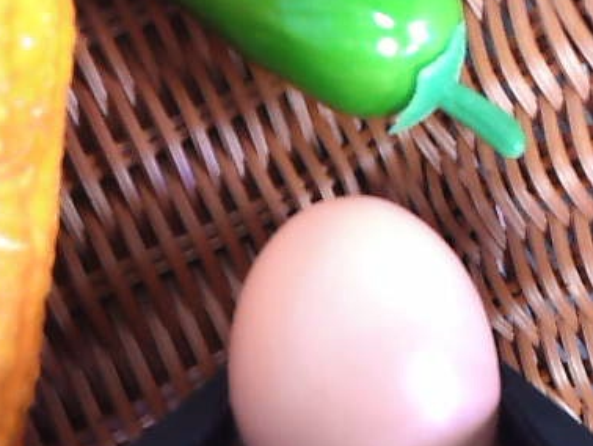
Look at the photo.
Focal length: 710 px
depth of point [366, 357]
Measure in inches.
Point [366, 357] sits about 3.6 inches away.
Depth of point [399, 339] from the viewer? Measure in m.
Roughly 0.093 meters.
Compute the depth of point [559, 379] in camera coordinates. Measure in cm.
About 13.9 centimeters.
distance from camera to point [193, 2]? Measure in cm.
It's roughly 12.3 centimeters from the lens.
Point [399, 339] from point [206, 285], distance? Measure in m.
Somewhere around 0.057 meters.
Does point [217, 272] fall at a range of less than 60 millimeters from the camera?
no
